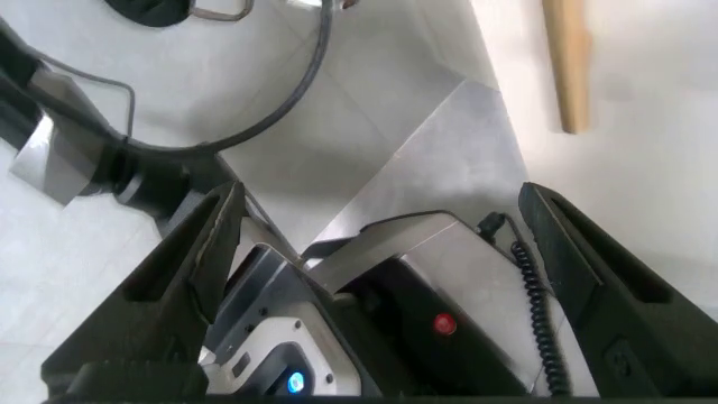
How much distance separates the camera from the surface at (374, 308), in mm?
692 mm

Is the surface at (249, 45) more distant from the camera than 1500 mm?
nope

Which sits in front relative to the camera, the surface at (203, 92) or the surface at (39, 24)?
the surface at (39, 24)

Tell me whether the surface at (342, 385) is closer to the camera than the surface at (484, 320).
yep

